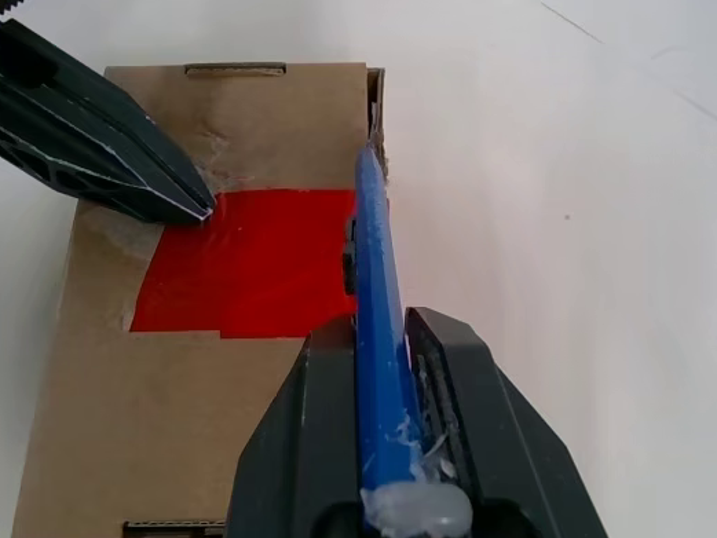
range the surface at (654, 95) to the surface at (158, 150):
230 millimeters
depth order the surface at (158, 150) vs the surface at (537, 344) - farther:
The surface at (537, 344)
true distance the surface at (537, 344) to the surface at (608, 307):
34 millimeters
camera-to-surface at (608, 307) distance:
215 millimeters
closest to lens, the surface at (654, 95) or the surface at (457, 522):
The surface at (457, 522)
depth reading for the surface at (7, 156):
148 millimeters
